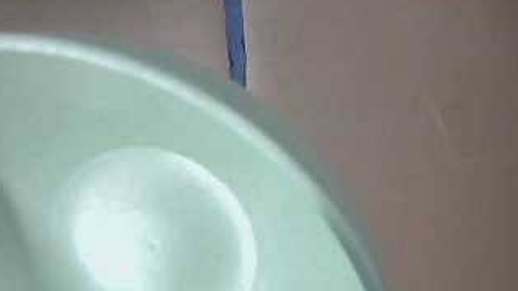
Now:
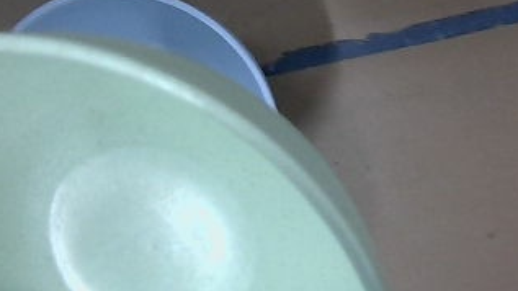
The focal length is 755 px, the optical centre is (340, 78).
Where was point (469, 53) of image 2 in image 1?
out of view
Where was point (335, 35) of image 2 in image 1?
out of view
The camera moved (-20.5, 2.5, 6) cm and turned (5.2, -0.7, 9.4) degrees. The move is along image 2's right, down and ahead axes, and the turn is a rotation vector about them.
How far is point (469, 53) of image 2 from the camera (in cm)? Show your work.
Same point in image 1: out of view, so can't triangulate
Depth by eye ≈ 36.5 cm
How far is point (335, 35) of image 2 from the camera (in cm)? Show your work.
Same point in image 1: out of view, so can't triangulate
Depth by eye ≈ 36.8 cm
